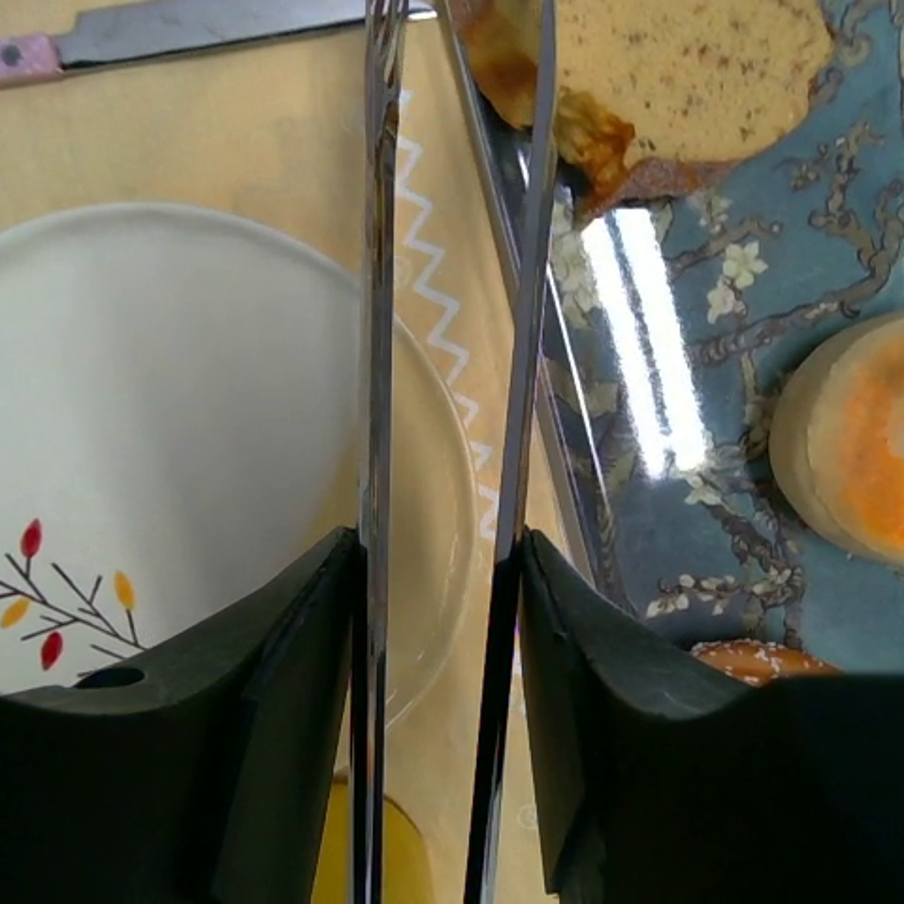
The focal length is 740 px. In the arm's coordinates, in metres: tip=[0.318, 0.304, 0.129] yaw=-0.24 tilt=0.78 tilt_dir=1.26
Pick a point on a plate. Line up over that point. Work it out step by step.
Plate: at (112, 405)
Where the gripper would land: (430, 478)
Gap right in the image ≈ -0.105 m
Gap up in the image ≈ 0.024 m
Image right, in the arm's axes = (cos(yaw), sin(yaw)) = (cos(-0.24), sin(-0.24)) = (0.971, -0.238)
Image up, in the arm's axes = (-sin(yaw), cos(yaw)) = (0.238, 0.971)
Move = gap right · image right + gap up · image up = -0.105 · (0.971, -0.238) + 0.024 · (0.238, 0.971) = (-0.096, 0.048) m
Target = tip + move = (0.318, 0.304) + (-0.096, 0.048) = (0.222, 0.352) m
Length of the move = √((-0.096)² + 0.048²) = 0.107 m
Lined up before the move (within 0.02 m)? 0.107 ≥ 0.02, so no
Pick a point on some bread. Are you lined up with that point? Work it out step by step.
Bread: at (680, 89)
Where the gripper would land: (430, 478)
Gap right in the image ≈ 0.071 m
Gap up in the image ≈ 0.118 m
Image right, in the arm's axes = (cos(yaw), sin(yaw)) = (cos(-0.24), sin(-0.24)) = (0.971, -0.238)
Image up, in the arm's axes = (-sin(yaw), cos(yaw)) = (0.238, 0.971)
Move = gap right · image right + gap up · image up = 0.071 · (0.971, -0.238) + 0.118 · (0.238, 0.971) = (0.097, 0.098) m
Target = tip + move = (0.318, 0.304) + (0.097, 0.098) = (0.415, 0.402) m
Length of the move = √(0.097² + 0.098²) = 0.138 m
Lined up (within 0.02 m)? 0.138 ≥ 0.02, so no
